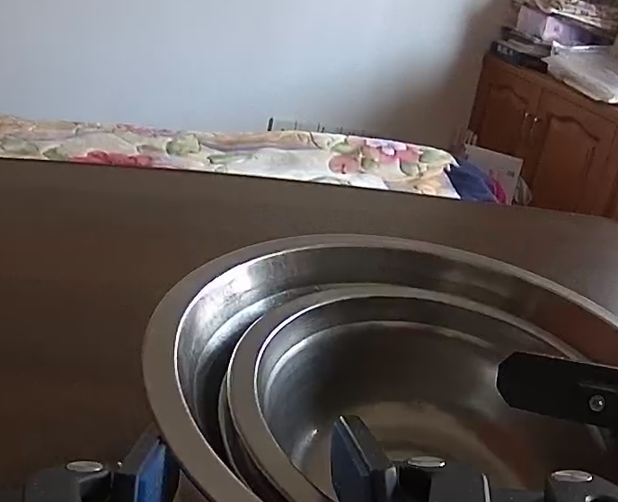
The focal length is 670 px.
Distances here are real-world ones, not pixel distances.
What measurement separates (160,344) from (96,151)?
117.4cm

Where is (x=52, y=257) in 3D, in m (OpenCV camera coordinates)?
(-0.141, 0.003, 0.352)

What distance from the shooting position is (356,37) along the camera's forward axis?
2.208m

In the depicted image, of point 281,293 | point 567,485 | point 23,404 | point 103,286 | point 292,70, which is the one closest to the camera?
point 567,485

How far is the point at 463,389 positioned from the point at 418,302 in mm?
35

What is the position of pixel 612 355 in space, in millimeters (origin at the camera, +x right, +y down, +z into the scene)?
(106, 35, 215)

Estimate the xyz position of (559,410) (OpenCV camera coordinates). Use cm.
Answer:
(7.6, 4.8, 19.0)

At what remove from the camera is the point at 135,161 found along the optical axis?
4.107 ft

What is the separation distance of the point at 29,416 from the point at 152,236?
176 mm

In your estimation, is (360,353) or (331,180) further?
(331,180)

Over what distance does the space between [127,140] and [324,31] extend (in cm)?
106.0

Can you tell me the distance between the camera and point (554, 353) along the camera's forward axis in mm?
227

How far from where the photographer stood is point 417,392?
0.226 metres

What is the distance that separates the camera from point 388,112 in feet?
7.743

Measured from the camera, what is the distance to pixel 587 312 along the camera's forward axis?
0.225m

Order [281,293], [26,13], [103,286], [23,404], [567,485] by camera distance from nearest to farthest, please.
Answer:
[567,485], [281,293], [23,404], [103,286], [26,13]

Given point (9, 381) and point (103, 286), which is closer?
point (9, 381)

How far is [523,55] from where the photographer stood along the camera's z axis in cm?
217.4

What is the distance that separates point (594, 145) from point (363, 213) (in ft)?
5.098

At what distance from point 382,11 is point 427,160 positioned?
876 millimetres

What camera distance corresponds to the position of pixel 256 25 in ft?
6.904

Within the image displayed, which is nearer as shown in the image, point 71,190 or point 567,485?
point 567,485

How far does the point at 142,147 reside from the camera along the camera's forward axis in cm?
132.7
